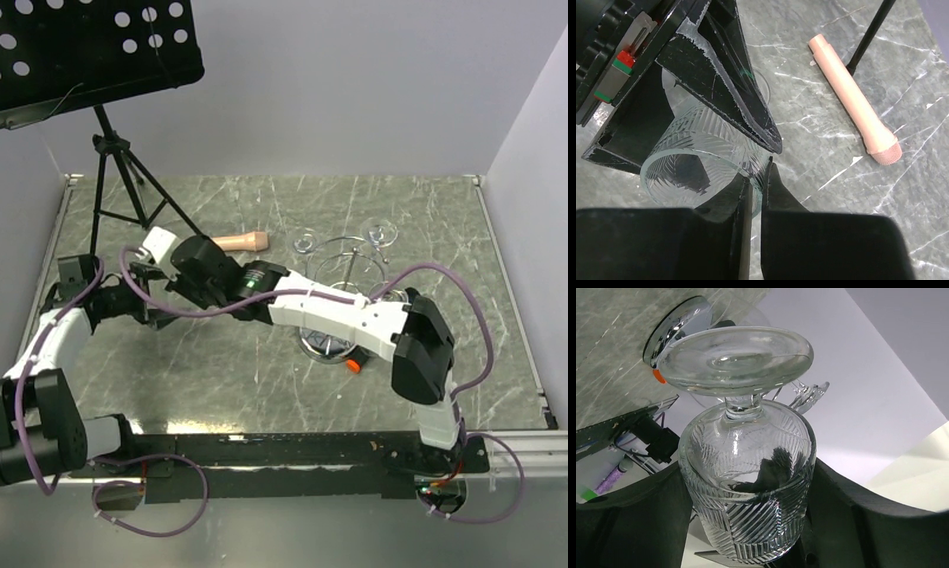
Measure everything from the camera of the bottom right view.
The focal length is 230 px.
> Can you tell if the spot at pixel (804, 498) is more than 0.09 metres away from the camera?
yes
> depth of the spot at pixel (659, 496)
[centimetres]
about 8.4 centimetres
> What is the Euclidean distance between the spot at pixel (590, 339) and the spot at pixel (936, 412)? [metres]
about 1.163 metres
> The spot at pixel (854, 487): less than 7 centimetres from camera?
no
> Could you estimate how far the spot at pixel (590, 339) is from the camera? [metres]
about 0.227 metres
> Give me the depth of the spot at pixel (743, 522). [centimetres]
about 10.6 centimetres
